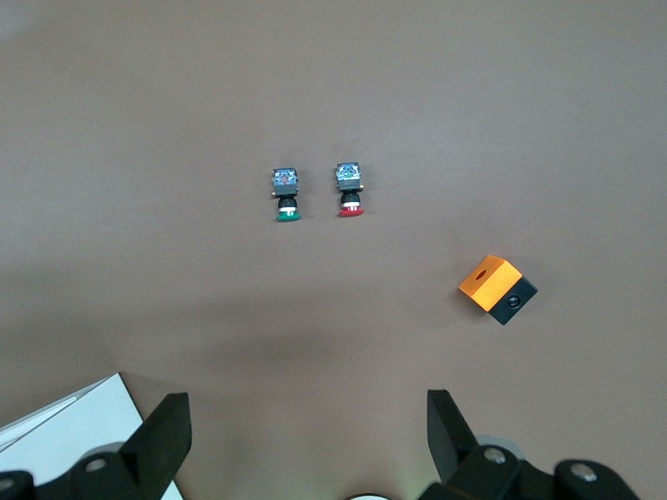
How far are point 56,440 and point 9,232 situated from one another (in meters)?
0.367

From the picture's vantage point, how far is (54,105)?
25.43 inches

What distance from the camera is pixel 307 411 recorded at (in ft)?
2.235

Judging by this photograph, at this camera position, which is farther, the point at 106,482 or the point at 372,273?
the point at 372,273

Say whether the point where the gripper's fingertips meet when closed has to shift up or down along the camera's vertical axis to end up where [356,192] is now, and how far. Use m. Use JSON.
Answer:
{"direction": "up", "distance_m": 0.152}

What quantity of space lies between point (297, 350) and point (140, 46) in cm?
54.8

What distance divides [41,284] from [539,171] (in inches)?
32.99

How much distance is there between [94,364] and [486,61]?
2.655 feet

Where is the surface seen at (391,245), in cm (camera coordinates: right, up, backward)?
(8.8, 1.0, -64.5)

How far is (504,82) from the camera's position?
611 mm

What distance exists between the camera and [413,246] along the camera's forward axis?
643 millimetres

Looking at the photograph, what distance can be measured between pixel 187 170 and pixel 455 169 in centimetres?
42.7

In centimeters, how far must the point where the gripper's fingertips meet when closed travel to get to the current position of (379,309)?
50.1

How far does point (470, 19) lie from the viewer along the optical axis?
603 millimetres

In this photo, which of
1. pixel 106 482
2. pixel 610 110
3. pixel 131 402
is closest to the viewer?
pixel 106 482

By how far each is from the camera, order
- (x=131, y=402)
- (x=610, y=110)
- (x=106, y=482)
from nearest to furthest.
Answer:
(x=106, y=482)
(x=610, y=110)
(x=131, y=402)

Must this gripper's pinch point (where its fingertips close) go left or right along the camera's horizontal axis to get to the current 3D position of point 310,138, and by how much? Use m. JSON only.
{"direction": "left", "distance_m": 0.030}

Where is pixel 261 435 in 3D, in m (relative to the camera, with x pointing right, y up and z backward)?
(-0.129, -0.317, -0.689)

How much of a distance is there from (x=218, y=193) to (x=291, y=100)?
187mm

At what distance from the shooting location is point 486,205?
631 mm

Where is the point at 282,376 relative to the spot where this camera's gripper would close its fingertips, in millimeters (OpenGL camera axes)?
(-78, -150, -513)

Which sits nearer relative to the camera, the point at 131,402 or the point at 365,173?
the point at 365,173

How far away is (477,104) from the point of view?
616 millimetres

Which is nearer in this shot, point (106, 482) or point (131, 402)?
point (106, 482)

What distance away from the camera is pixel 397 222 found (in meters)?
0.640

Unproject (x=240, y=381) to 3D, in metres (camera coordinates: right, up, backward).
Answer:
(-0.162, -0.220, -0.680)

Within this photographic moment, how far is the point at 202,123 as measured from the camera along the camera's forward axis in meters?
0.638
